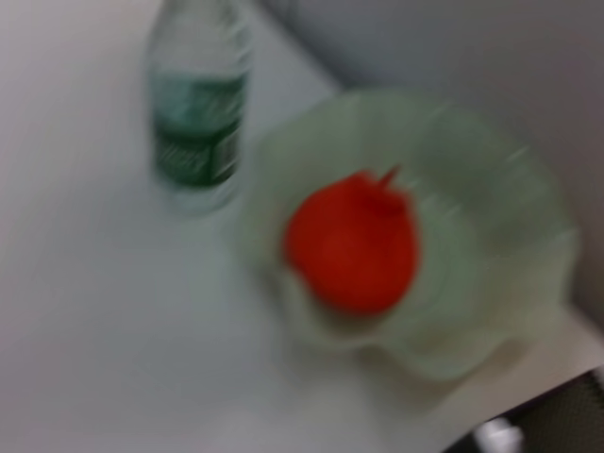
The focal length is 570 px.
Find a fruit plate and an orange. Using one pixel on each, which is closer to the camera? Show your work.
Fruit plate: pixel (500, 237), depth ≈ 40.8 cm
Orange: pixel (351, 244), depth ≈ 34.1 cm
Depths: 34.1 < 40.8
Closer: orange
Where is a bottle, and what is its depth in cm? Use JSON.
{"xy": [197, 113], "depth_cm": 32.9}
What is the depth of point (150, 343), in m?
0.347
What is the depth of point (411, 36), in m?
0.445
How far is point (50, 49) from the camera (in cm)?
47.2
